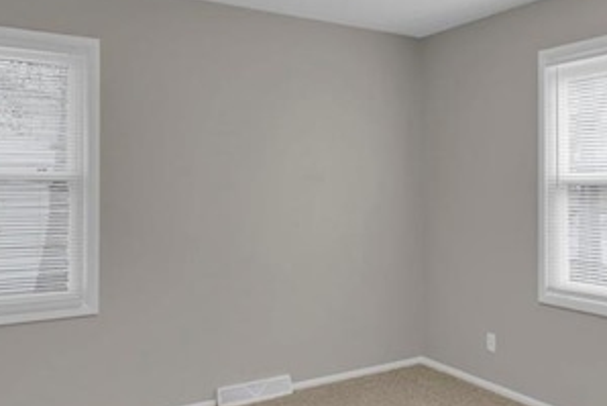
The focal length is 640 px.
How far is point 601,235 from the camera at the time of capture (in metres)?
3.46

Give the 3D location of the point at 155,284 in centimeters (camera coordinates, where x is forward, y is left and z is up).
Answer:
(406, 86, -50)

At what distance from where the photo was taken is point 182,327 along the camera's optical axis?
4144mm

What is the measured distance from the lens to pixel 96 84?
12.8ft

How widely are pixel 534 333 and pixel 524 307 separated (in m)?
0.18

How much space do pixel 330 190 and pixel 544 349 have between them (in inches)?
72.5

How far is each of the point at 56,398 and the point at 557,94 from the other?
133 inches

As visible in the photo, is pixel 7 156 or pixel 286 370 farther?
pixel 286 370

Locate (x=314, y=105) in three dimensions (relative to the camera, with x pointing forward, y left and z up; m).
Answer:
(4.55, -0.10, 0.69)

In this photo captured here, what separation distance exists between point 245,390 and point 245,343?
11.8 inches

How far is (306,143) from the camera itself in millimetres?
4524

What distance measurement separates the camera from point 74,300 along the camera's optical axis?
3.88m

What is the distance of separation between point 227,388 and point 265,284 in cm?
71

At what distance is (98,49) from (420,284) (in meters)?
2.76

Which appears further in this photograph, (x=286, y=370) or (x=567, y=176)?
(x=286, y=370)

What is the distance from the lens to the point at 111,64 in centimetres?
394

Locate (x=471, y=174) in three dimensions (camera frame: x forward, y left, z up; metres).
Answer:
(4.41, -1.21, 0.20)

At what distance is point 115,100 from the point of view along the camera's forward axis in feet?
13.0

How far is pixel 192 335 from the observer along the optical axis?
13.7 feet

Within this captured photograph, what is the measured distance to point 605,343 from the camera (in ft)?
11.0
